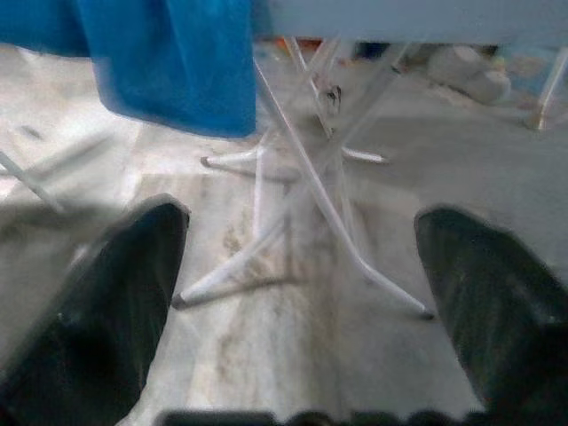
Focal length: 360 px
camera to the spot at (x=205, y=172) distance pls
115.7cm
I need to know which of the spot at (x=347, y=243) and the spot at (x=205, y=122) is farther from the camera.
the spot at (x=347, y=243)
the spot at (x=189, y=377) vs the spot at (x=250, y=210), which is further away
the spot at (x=250, y=210)
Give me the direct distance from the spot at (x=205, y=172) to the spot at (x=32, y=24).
96.0cm
